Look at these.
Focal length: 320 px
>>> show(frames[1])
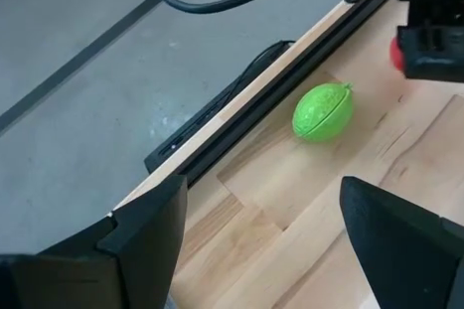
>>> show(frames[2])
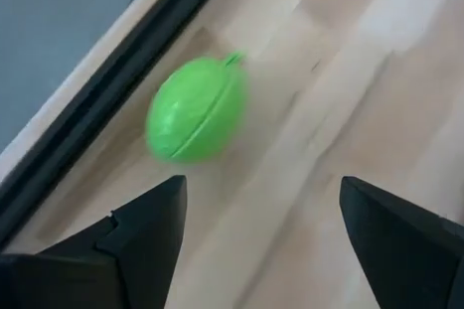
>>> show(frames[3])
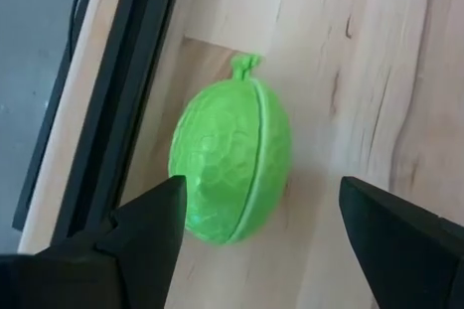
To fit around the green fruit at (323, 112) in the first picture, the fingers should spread six centimetres.
